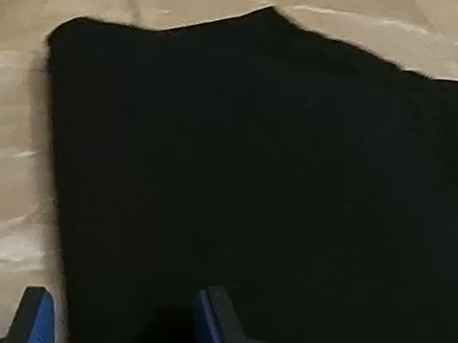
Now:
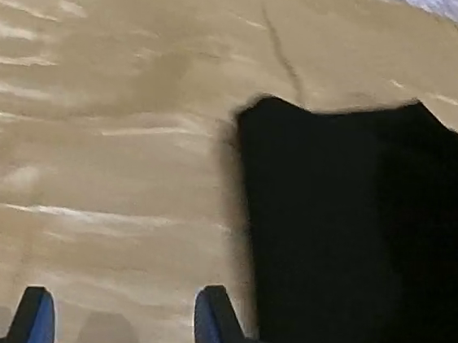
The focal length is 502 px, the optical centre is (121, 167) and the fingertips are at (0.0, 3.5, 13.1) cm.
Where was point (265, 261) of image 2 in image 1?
[73, 180]
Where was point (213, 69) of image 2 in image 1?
[38, 6]
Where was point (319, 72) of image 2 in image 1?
out of view
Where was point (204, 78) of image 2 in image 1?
[25, 16]
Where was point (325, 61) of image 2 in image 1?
out of view
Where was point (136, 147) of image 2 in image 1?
out of view
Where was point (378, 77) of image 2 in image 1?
out of view
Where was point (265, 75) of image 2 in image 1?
[96, 5]
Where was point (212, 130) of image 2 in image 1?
[24, 61]
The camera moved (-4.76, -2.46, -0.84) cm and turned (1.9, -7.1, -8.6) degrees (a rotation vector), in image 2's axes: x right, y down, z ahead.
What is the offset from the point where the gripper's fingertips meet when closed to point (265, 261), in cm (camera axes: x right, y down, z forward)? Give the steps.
In image 1: (73, 180)
Lens distortion: small
With the camera's turn undone = (73, 180) rotated by (-1.9, 7.1, 8.6) degrees = (132, 194)
Parallax in x = 132 − 265 = -133 px
Pixels from centre = 132 − 121 = 11 px
Depth = (focal length × move right − pixels from centre × move ahead) ÷ parallax = (502 × (-4.76) − 11 × (-0.84)) ÷ (-133) = (-2389.52 − (-9.24)) ÷ (-133) = -2380.28 ÷ (-133) = 17.9 cm
Right of the camera ≈ 5.4 cm
Down from the camera ≈ 3.5 cm
Offset = (right, down, depth) − fingertips = (5.4, 3.5, 17.9) − (0.0, 3.5, 13.1) = (5.4, 0.0, 4.8) cm
Would the fingertips close on that exact spot? no
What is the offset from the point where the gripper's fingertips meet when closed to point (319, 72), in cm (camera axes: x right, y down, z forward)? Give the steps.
In image 1: out of view, so can't triangulate
Depth by eye ≈ 28.4 cm
Right of the camera ≈ 12.0 cm
Down from the camera ≈ -5.7 cm
Offset = (right, down, depth) − fingertips = (12.0, -5.7, 28.4) − (0.0, 3.5, 13.1) = (12.0, -9.2, 15.3) cm
Would the fingertips close on that exact spot? no
